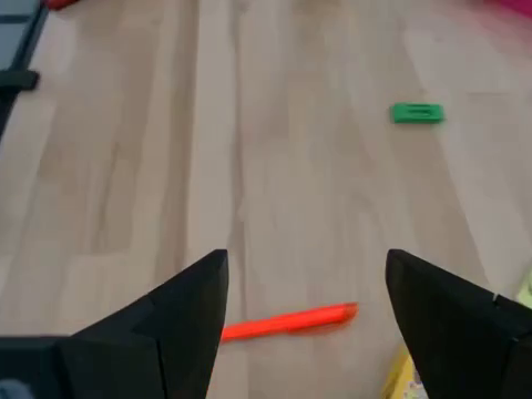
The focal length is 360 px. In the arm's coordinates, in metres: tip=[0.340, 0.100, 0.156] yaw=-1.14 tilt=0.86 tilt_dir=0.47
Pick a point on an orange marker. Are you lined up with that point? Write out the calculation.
Orange marker: at (330, 315)
Spot straight below the gripper: (295, 340)
Gap right in the image ≈ 0.026 m
Gap up in the image ≈ 0.016 m
Image right, in the arm's axes = (cos(yaw), sin(yaw)) = (cos(-1.14), sin(-1.14)) = (0.418, -0.909)
Image up, in the arm's axes = (-sin(yaw), cos(yaw)) = (0.909, 0.418)
Move = gap right × image right + gap up × image up = 0.026 × (0.418, -0.909) + 0.016 × (0.909, 0.418) = (0.025, -0.017) m
New position = tip + move = (0.340, 0.100) + (0.025, -0.017) = (0.365, 0.083) m
Distance to move = √(0.025² + (-0.017)²) = 0.030 m
Lined up (within 0.02 m)? 0.030 ≥ 0.02, so no
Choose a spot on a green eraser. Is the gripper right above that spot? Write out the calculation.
Green eraser: at (409, 112)
Spot straight below the gripper: (295, 340)
Gap right in the image ≈ 0.116 m
Gap up in the image ≈ 0.207 m
Image right, in the arm's axes = (cos(yaw), sin(yaw)) = (cos(-1.14), sin(-1.14)) = (0.418, -0.909)
Image up, in the arm's axes = (-sin(yaw), cos(yaw)) = (0.909, 0.418)
Move = gap right × image right + gap up × image up = 0.116 × (0.418, -0.909) + 0.207 × (0.909, 0.418) = (0.237, -0.019) m
New position = tip + move = (0.340, 0.100) + (0.237, -0.019) = (0.577, 0.081) m
Distance to move = √(0.237² + (-0.019)²) = 0.238 m
Lined up (within 0.02 m)? 0.238 ≥ 0.02, so no
